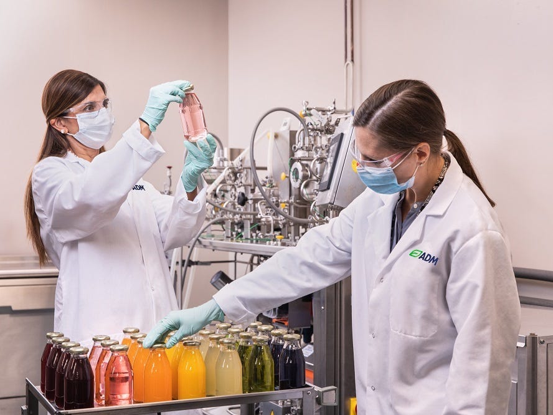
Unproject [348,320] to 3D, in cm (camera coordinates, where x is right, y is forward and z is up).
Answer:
(24, 204, -37)

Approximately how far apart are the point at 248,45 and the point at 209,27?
1.29ft

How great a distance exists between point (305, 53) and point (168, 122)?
115 centimetres

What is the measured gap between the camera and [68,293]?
185 cm

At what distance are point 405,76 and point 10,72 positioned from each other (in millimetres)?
2398

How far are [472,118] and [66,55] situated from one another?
2.65m

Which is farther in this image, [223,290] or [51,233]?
[51,233]

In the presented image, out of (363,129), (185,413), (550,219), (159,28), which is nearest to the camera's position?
(363,129)

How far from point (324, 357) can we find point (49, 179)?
103 centimetres

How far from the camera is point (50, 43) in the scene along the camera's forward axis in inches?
154

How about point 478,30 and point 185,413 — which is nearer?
point 185,413

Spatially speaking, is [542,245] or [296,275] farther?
[542,245]

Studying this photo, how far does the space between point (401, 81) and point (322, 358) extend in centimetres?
106

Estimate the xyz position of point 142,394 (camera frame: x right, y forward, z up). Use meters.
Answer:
(-0.27, 1.26, -0.38)

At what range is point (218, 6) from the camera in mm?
4547

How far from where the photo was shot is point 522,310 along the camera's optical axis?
6.68 ft

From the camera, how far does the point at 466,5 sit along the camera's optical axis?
2.59 meters

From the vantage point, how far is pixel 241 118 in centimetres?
441

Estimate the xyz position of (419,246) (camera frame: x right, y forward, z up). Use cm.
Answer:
(29, 125, -8)

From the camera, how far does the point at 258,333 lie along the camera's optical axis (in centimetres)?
145

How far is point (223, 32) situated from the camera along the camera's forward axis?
4.57m

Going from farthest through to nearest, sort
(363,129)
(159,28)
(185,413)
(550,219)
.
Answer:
(159,28)
(550,219)
(185,413)
(363,129)

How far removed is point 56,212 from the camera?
1.80 meters
